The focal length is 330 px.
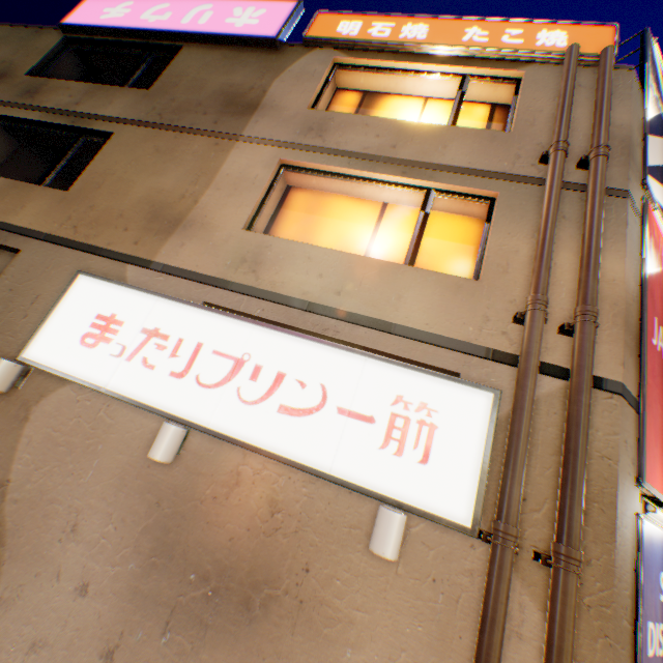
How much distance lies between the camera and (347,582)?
3400 mm

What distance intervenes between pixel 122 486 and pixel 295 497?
84.6 inches

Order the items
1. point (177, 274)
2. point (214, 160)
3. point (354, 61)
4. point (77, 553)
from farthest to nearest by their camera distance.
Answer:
point (354, 61) > point (214, 160) > point (177, 274) > point (77, 553)

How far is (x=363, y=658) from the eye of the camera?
315cm

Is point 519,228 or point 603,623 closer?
point 603,623

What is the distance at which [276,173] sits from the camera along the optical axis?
5.98 m

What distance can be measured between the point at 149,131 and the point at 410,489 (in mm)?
7970

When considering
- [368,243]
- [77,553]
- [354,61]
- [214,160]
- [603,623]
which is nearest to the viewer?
[603,623]

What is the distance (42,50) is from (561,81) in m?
12.1

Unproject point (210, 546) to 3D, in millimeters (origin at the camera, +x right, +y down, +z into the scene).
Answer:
(-1337, 2381, 3672)

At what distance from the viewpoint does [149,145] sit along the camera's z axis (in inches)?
257

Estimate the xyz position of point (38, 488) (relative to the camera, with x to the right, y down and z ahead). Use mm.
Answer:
(-3655, 1960, 4141)

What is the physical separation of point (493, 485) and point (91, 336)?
5.47m

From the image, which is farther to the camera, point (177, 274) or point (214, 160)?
point (214, 160)

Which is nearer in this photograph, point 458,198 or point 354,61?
point 458,198

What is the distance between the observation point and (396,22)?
22.9 feet

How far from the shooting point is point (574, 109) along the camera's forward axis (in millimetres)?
5613

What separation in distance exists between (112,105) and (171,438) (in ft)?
25.1

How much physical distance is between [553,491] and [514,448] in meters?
0.71

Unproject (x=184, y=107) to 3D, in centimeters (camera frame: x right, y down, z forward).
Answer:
(-305, -466, 689)

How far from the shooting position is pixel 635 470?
3.87 meters

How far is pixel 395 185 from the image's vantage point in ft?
18.2

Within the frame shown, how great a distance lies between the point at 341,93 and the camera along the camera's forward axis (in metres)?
7.39
